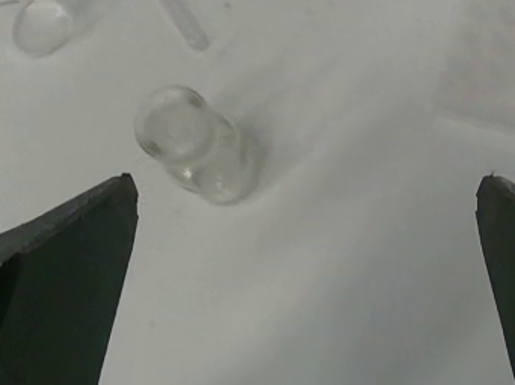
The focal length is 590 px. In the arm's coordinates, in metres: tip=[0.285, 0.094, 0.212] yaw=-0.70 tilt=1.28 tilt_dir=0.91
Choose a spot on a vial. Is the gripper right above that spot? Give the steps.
Vial: pixel (201, 148)
Spot straight below the gripper: (357, 287)
Error right in the picture ≈ -0.069 m
Error up in the picture ≈ 0.057 m
Picture right, in the arm's axes = (cos(yaw), sin(yaw)) = (cos(-0.70), sin(-0.70)) = (0.765, -0.644)
Picture up, in the arm's axes = (-sin(yaw), cos(yaw)) = (0.644, 0.765)
Move = error right * picture right + error up * picture up = -0.069 * (0.765, -0.644) + 0.057 * (0.644, 0.765) = (-0.016, 0.088) m
New position = tip + move = (0.285, 0.094) + (-0.016, 0.088) = (0.269, 0.182) m
Distance to move = sqrt((-0.016)^2 + 0.088^2) = 0.089 m
Lined up (within 0.02 m)? 0.089 >= 0.02, so no
